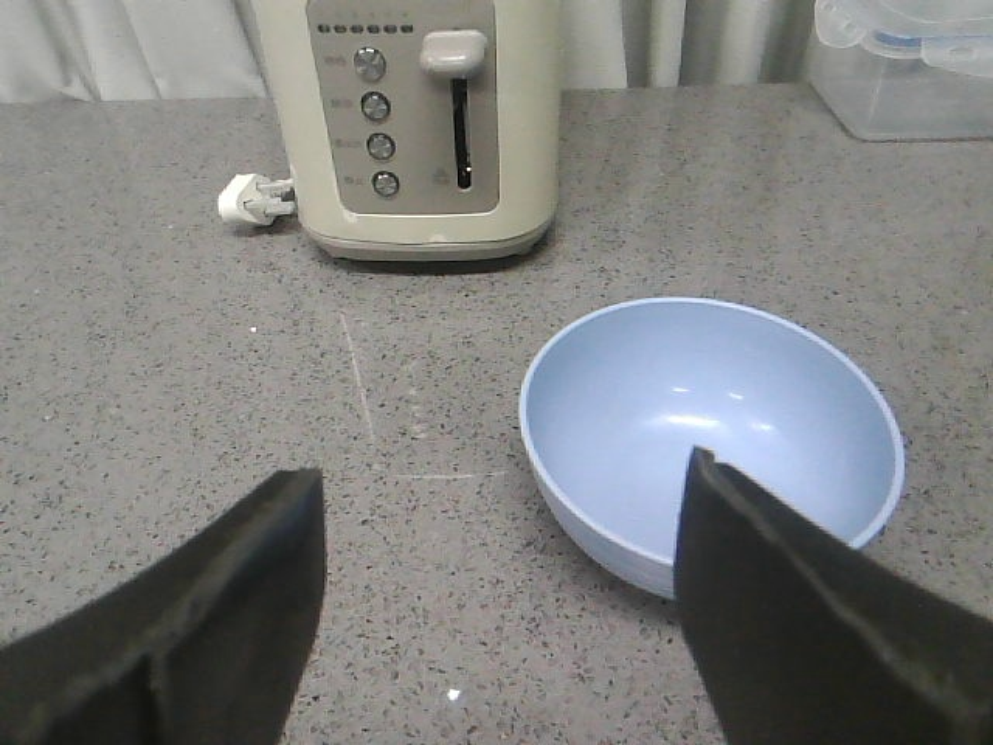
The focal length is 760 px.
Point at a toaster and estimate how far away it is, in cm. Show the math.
Location: (407, 123)
Edges: (281, 131), (557, 131)
Size in pixels = 557 - 281 = 276 px
Real size ≈ 13.8 cm
Distance from the camera = focal length × real size / size in pixels = 760 × 13.8 / 276 = 38.0 cm
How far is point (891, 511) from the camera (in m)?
0.24
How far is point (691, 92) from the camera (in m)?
0.61
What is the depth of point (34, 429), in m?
0.35
